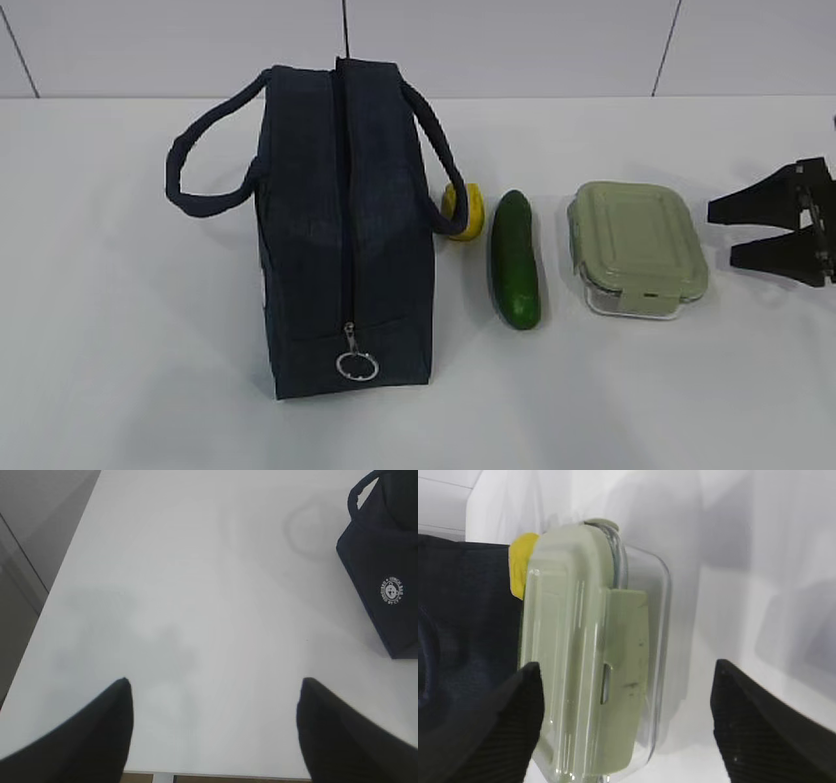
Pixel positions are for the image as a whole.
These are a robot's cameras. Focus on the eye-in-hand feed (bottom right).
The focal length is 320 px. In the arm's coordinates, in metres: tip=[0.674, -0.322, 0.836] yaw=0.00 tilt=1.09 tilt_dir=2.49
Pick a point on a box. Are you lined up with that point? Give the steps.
Box: at (587, 659)
Going straight down, the gripper lands at: (725, 677)
Gap right in the image ≈ -0.029 m
Gap up in the image ≈ 0.009 m
Image right, in the arm's axes = (cos(yaw), sin(yaw)) = (cos(0.00), sin(0.00)) = (1.000, 0.000)
Image up, in the arm's axes = (-sin(yaw), cos(yaw)) = (0.000, 1.000)
Move = gap right × image right + gap up × image up = -0.029 × (1.000, 0.000) + 0.009 × (0.000, 1.000) = (-0.029, 0.009) m
Target = tip + move = (0.674, -0.322) + (-0.029, 0.009) = (0.645, -0.313) m
Length of the move = √((-0.029)² + 0.009²) = 0.030 m
Lined up (within 0.02 m)? 0.030 ≥ 0.02, so no
